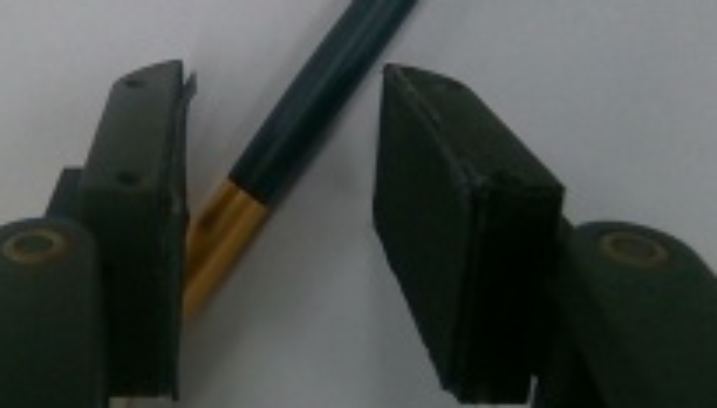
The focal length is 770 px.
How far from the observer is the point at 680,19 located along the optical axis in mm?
122

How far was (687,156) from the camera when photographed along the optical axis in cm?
12.5

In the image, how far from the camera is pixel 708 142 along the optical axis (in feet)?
0.410

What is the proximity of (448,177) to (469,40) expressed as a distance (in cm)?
4.5

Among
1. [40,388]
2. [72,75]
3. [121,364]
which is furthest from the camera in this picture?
[72,75]

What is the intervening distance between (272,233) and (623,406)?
6.4 cm

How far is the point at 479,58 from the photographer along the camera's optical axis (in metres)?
0.119

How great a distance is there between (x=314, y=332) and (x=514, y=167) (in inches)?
2.09

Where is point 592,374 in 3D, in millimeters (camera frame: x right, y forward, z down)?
(19, 70, 14)

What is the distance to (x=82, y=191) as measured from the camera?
72 millimetres

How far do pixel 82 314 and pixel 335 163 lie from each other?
0.202ft

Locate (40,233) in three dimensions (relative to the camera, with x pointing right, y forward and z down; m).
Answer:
(-0.030, 0.070, 0.003)

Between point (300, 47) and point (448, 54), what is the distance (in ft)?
0.073

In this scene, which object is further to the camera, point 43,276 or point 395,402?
point 395,402

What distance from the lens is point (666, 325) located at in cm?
6.8

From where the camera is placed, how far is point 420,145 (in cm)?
8.6

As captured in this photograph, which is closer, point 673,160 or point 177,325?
point 177,325

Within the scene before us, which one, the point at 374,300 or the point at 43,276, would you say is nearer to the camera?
the point at 43,276

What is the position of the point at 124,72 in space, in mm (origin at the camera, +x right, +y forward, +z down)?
(-36, 112, -20)

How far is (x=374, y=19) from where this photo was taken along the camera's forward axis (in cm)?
11.3

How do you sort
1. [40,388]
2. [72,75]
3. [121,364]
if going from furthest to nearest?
[72,75] > [121,364] > [40,388]

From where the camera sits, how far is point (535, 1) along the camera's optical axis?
0.119 meters
